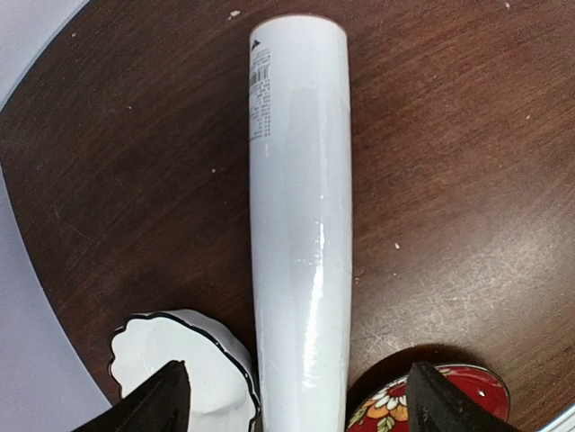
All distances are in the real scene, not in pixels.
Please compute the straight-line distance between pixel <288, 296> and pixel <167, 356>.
0.121 m

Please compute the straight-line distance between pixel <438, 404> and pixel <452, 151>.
0.190 m

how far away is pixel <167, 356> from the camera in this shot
0.207 m

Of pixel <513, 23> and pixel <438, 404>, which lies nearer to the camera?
Pixel <438, 404>

